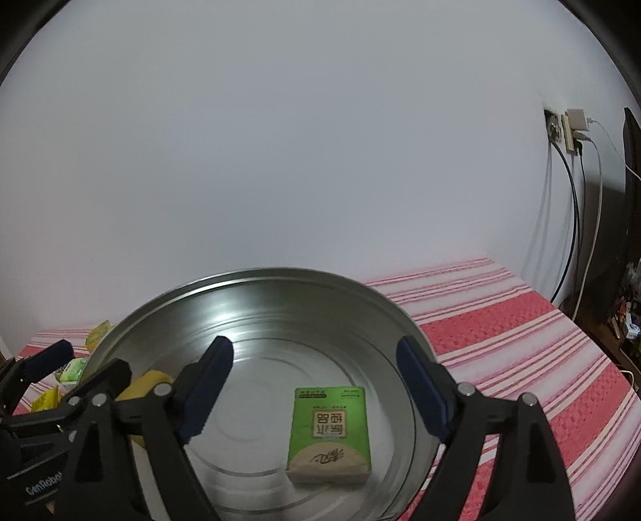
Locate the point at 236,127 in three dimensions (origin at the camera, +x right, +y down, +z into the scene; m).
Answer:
(-0.106, -0.201, 0.259)

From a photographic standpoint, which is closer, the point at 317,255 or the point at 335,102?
the point at 335,102

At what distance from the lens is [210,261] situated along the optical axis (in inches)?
13.46

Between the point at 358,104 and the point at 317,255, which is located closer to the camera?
the point at 358,104

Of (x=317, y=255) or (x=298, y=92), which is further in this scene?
(x=317, y=255)

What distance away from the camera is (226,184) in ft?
0.963

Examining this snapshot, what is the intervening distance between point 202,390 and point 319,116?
1.058 ft

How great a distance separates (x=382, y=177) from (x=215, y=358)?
12.51 inches

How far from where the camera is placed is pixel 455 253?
0.390m

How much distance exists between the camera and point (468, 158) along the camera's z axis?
0.305m

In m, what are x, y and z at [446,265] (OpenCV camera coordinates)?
(0.240, -0.028, 0.405)

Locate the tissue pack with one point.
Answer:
[331, 433]

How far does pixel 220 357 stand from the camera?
3.65 inches

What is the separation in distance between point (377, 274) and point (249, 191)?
23.8 cm

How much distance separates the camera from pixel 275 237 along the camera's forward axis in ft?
1.121

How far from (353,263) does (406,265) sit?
0.310 ft

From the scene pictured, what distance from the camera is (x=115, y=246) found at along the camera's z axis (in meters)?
0.305

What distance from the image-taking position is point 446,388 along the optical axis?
0.223 ft
